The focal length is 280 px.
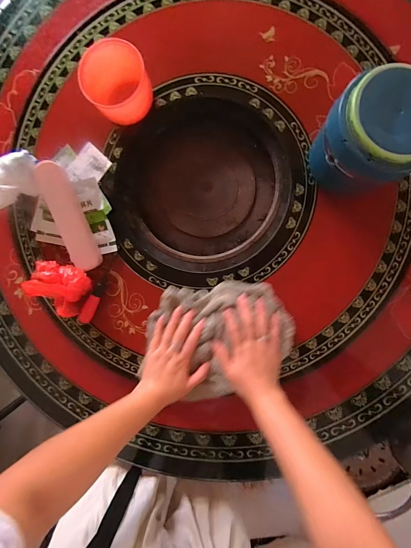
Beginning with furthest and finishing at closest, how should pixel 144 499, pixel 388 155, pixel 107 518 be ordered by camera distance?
pixel 144 499
pixel 107 518
pixel 388 155

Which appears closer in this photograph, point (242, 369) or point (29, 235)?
point (242, 369)

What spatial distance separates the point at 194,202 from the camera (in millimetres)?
584

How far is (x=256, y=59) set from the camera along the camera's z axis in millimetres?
508

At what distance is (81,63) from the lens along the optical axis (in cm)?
46.4

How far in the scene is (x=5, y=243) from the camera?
23.24 inches

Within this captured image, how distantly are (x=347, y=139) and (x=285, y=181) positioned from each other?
0.559 ft

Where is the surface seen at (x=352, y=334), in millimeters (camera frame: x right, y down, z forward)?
(259, 106, 499)

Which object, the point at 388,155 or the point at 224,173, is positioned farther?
the point at 224,173

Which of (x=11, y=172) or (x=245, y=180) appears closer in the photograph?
(x=11, y=172)

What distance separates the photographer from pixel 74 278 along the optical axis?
48.5 cm

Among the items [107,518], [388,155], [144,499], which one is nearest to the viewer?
[388,155]

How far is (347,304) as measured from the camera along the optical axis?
19.73 inches

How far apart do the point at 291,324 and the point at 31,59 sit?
754 mm

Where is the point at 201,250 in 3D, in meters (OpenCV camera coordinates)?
(-0.007, -0.047, 0.572)

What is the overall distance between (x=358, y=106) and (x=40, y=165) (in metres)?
0.486

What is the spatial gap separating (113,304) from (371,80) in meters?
0.514

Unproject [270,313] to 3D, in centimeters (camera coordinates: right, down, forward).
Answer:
(11.4, 6.9, 49.5)

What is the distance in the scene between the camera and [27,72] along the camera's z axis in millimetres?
598

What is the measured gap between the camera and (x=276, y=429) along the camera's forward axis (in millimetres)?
403

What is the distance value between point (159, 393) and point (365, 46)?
686 millimetres

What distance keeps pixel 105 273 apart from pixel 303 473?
0.438 m

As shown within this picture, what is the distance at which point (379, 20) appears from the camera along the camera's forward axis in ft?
1.715
